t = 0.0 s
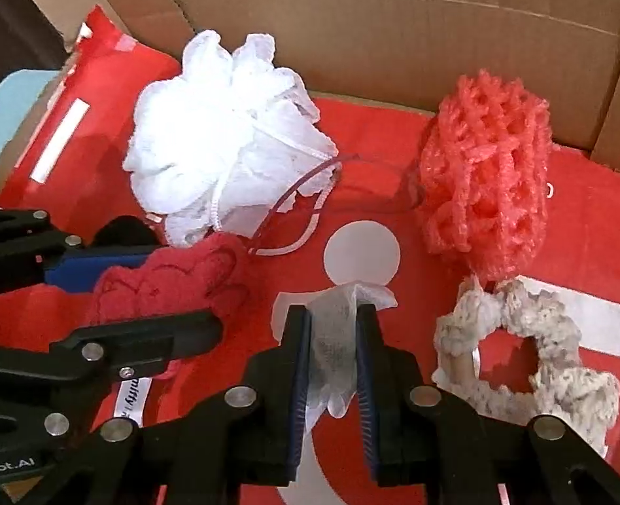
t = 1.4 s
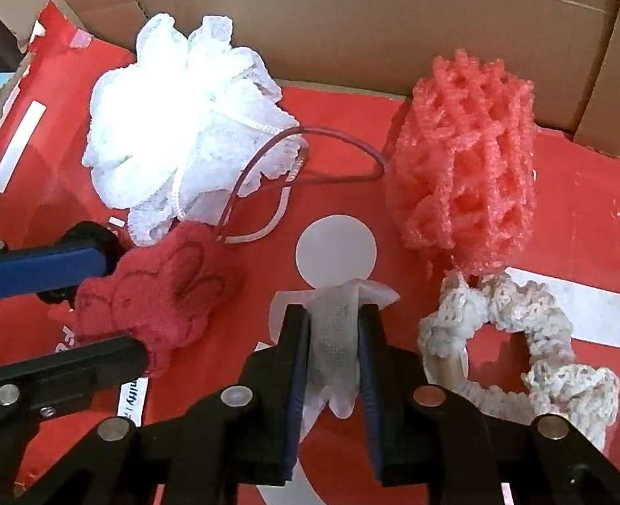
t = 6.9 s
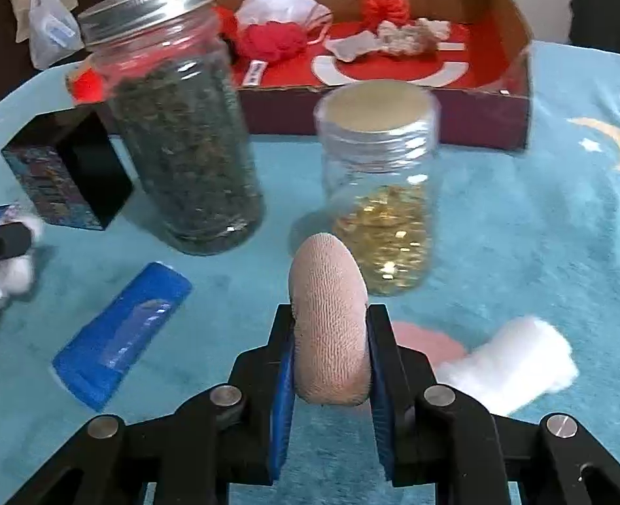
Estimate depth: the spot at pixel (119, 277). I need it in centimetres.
The camera is 19.8 cm from the spot at pixel (119, 277).
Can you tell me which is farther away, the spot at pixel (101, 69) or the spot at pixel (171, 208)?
the spot at pixel (171, 208)
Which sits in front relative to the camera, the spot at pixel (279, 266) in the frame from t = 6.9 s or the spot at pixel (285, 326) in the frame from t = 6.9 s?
The spot at pixel (285, 326) in the frame from t = 6.9 s, by the look of it.
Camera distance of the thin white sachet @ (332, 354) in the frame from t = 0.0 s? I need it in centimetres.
Depth: 12.3 cm.
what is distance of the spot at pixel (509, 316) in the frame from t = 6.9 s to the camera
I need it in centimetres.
It's roughly 14.7 cm from the lens.
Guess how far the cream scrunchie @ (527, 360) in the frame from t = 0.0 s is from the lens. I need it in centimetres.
13.1 cm from the camera.
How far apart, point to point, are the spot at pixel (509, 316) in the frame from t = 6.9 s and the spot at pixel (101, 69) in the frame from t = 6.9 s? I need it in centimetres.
Roughly 19.1 cm in a straight line.
